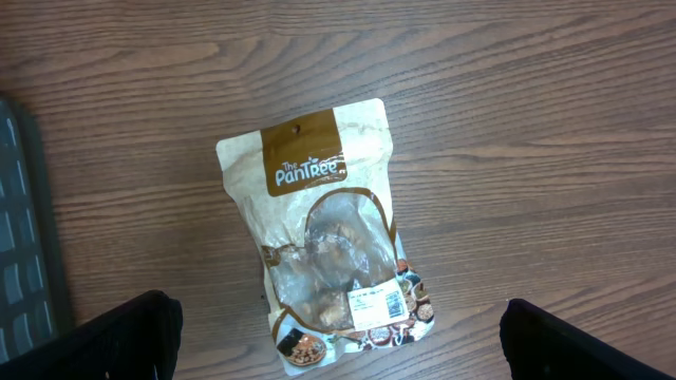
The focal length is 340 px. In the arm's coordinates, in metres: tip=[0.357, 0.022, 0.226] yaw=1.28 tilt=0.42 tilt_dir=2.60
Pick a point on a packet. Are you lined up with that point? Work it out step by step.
Packet: at (306, 183)
Where the gripper would land: (312, 217)
Error right in the picture ≈ -0.005 m
Error up in the picture ≈ 0.030 m
Picture right, in the arm's axes = (cos(yaw), sin(yaw)) = (cos(1.28), sin(1.28)) = (0.287, 0.958)
Picture up, in the arm's axes = (-sin(yaw), cos(yaw)) = (-0.958, 0.287)
Move = error right * picture right + error up * picture up = -0.005 * (0.287, 0.958) + 0.030 * (-0.958, 0.287) = (-0.030, 0.004) m
Target = tip + move = (0.357, 0.022) + (-0.030, 0.004) = (0.327, 0.026) m
Distance to move = sqrt((-0.030)^2 + 0.004^2) = 0.030 m
Lined up (within 0.02 m)? 0.030 >= 0.02, so no
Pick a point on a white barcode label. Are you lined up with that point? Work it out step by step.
White barcode label: at (376, 302)
Where the gripper would land: (312, 217)
Error right in the picture ≈ 0.057 m
Error up in the picture ≈ -0.074 m
Picture right, in the arm's axes = (cos(yaw), sin(yaw)) = (cos(1.28), sin(1.28)) = (0.287, 0.958)
Picture up, in the arm's axes = (-sin(yaw), cos(yaw)) = (-0.958, 0.287)
Move = error right * picture right + error up * picture up = 0.057 * (0.287, 0.958) + (-0.074) * (-0.958, 0.287) = (0.087, 0.033) m
Target = tip + move = (0.357, 0.022) + (0.087, 0.033) = (0.444, 0.055) m
Distance to move = sqrt(0.087^2 + 0.033^2) = 0.093 m
Lined up (within 0.02 m)? 0.093 >= 0.02, so no
